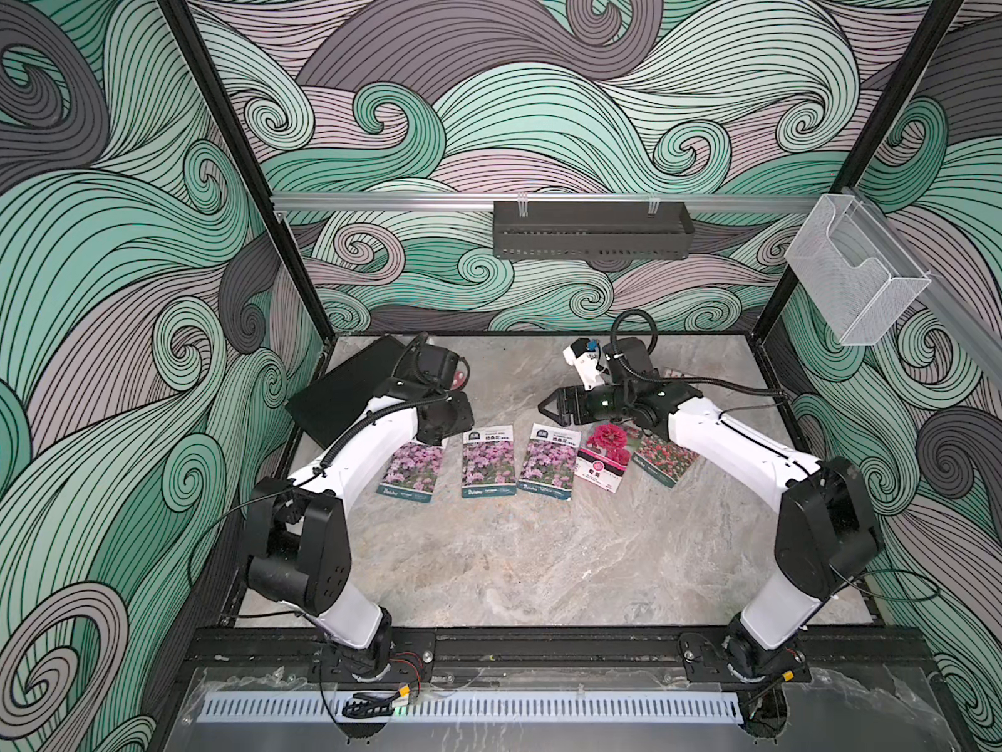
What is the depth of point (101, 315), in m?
0.607
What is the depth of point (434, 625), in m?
0.785
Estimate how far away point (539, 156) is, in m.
0.905
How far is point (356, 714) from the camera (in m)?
0.719
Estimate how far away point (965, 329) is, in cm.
67.1
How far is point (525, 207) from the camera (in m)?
0.953
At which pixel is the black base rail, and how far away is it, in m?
(210, 656), 0.755 m
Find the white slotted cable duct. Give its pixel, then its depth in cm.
(262, 708), 71.1 cm
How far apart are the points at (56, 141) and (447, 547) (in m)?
0.815
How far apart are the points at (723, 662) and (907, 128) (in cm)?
97.1
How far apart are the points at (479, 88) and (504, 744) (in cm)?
107.8
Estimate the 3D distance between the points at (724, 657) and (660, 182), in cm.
88.7
